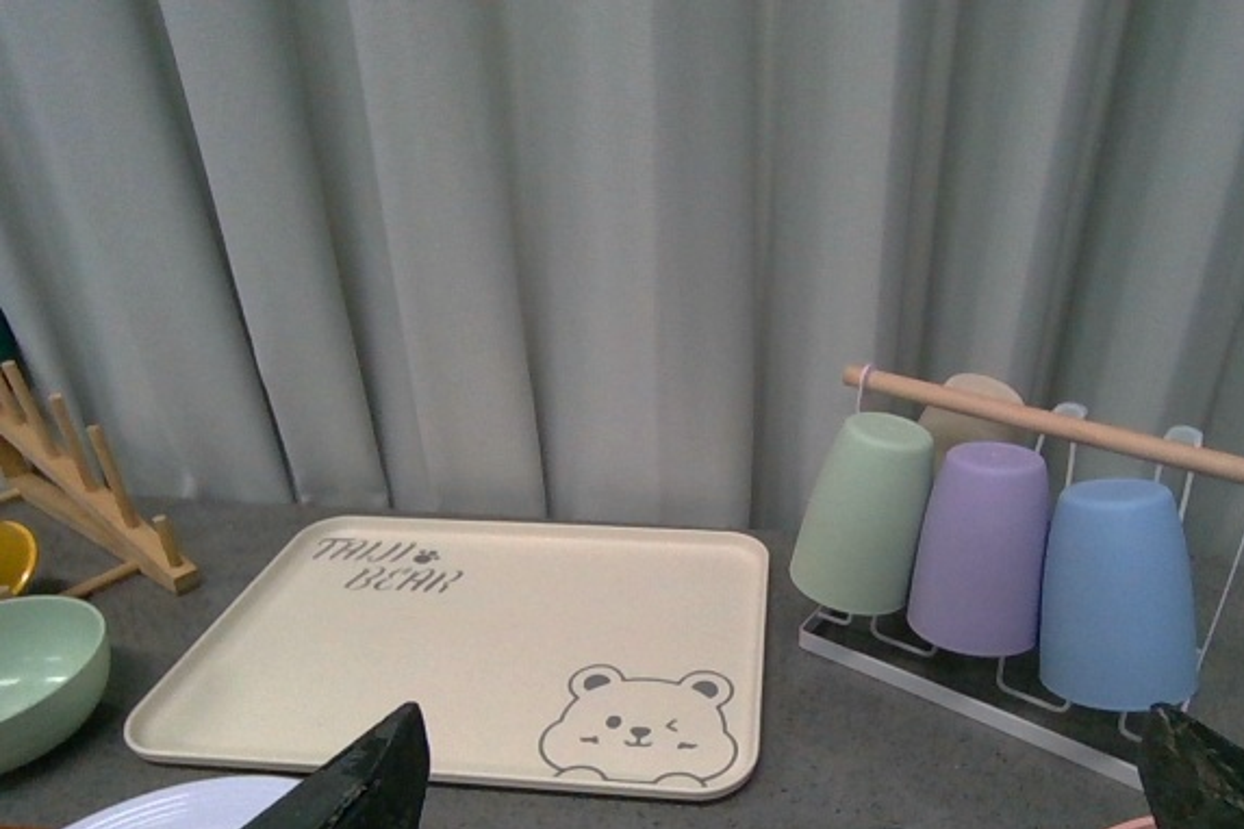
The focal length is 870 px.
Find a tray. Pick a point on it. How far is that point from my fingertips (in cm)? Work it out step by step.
Where the fingertips would meet: at (763, 725), depth: about 10.0 cm
Tray: at (572, 656), depth: about 58.0 cm
Ahead = object depth - fingertip depth = 58.0 - 10.0 = 48.0 cm
Right of the fingertips: about -9.1 cm
Down from the fingertips: about 6.1 cm
Straight-line distance = sqrt(ahead^2 + right^2 + down^2) = sqrt(48.0^2 + (-9.1)^2 + 6.1^2) = 49.2 cm
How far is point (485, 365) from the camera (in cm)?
67.1
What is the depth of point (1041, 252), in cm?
60.8
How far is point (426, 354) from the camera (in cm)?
66.7
